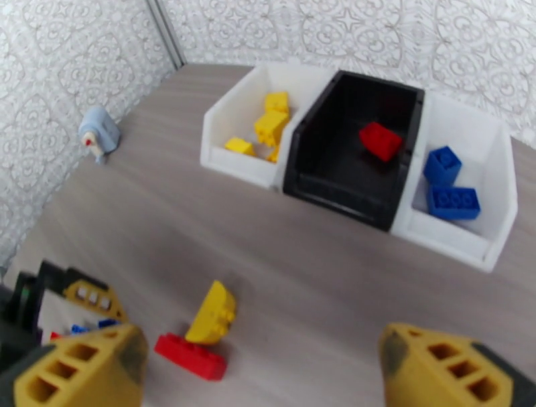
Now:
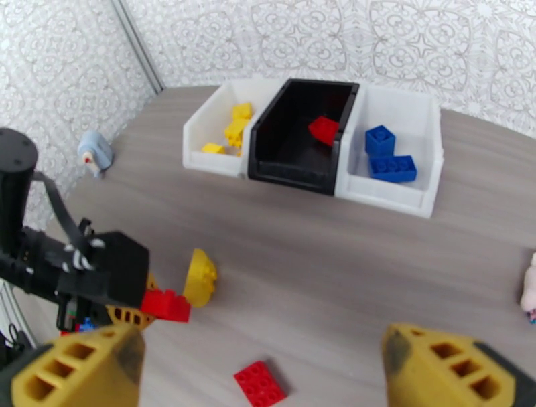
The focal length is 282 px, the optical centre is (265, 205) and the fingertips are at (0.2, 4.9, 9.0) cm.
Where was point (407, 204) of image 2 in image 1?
[470, 254]
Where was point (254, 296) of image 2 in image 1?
[276, 346]
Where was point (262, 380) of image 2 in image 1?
out of view
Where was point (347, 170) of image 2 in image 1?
[411, 204]
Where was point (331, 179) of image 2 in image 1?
[391, 211]
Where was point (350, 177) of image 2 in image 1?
[412, 212]
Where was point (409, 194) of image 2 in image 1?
[474, 242]
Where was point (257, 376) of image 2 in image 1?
out of view
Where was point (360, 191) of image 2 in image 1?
[421, 232]
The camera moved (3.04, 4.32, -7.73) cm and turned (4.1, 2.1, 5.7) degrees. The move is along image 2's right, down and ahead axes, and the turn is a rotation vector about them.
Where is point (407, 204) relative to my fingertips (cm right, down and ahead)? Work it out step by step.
Match in image 1: (470, 254)
Lens distortion: too large to triangulate
Depth ≈ 28.4 cm
Right of the camera ≈ 16.0 cm
Down from the camera ≈ -0.1 cm
From the fingertips = (right, down, depth) − fingertips = (16.0, -0.1, 28.4) − (0.2, 4.9, 9.0) = (15.8, -5.0, 19.4) cm
Is that point where the fingertips would close? no
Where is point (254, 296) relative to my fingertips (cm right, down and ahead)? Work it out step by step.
Match in image 1: (276, 346)
Lens distortion: too large to triangulate
Depth ≈ 30.3 cm
Right of the camera ≈ -1.2 cm
Down from the camera ≈ 10.2 cm
From the fingertips = (right, down, depth) − fingertips = (-1.2, 10.2, 30.3) − (0.2, 4.9, 9.0) = (-1.4, 5.3, 21.3) cm
Is that point where the fingertips would close? no
